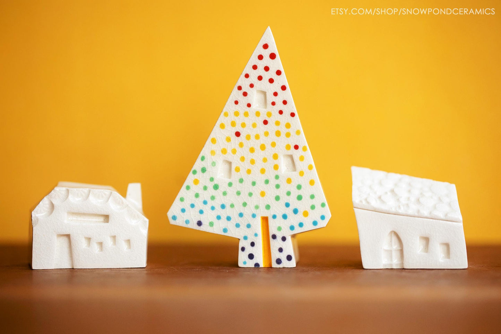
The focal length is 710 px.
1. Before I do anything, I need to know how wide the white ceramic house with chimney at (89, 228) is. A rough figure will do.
5 cm
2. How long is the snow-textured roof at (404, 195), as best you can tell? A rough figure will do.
4 cm
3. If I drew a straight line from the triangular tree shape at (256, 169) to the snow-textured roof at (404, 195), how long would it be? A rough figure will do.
6 cm
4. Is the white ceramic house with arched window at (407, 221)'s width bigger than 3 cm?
Yes
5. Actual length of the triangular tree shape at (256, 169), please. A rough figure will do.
10 cm
